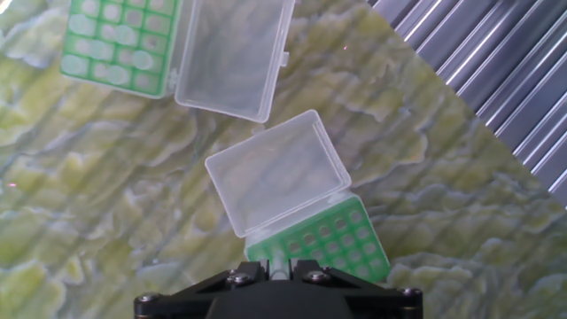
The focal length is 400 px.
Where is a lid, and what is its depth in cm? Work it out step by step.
Position in the image: (280, 171)
Edge pixels: (222, 199), (332, 146)
Apparent size = √((332 - 222)² + (199 - 146)²) = 122 px
Actual size ≈ 15.3 cm
Depth = focal length × actual size / apparent size = 400 × 15.3 / 122 = 50.2 cm
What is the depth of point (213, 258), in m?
0.519
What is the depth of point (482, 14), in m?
0.524
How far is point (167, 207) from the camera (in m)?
0.503
